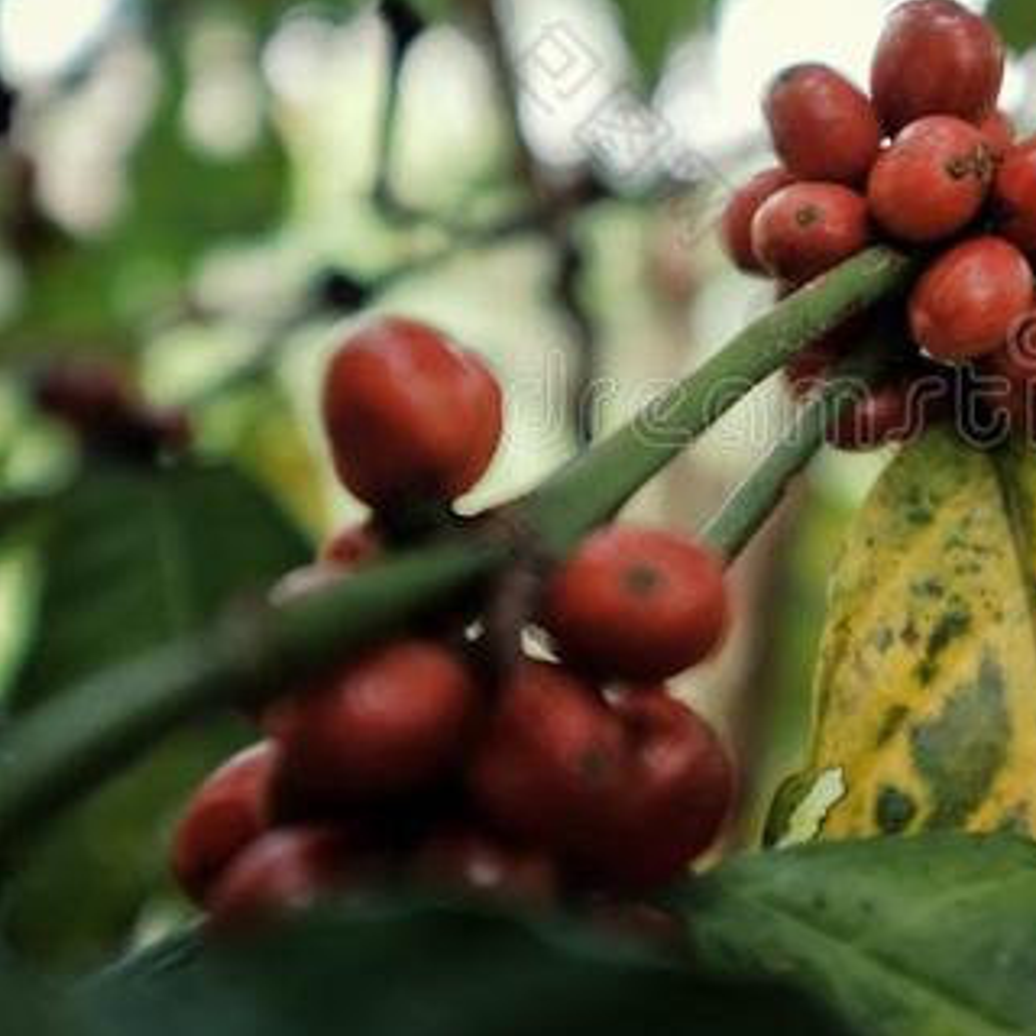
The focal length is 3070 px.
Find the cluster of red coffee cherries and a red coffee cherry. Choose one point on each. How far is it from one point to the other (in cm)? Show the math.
Cluster of red coffee cherries: at (471, 687), depth ≈ 23.0 cm
Red coffee cherry: at (373, 726), depth ≈ 22.2 cm
Gap in the image plane ≈ 0.6 cm
Depth gap = 23.0 - 22.2 = 0.8 cm
Total distance = √(gap in the image plane² + depth gap²) = √(0.6² + 0.8²) = 1.0 cm
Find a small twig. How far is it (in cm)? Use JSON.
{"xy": [399, 43], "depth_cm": 34.9}
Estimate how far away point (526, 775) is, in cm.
22.9
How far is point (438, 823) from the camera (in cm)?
23.4
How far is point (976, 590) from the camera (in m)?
0.284
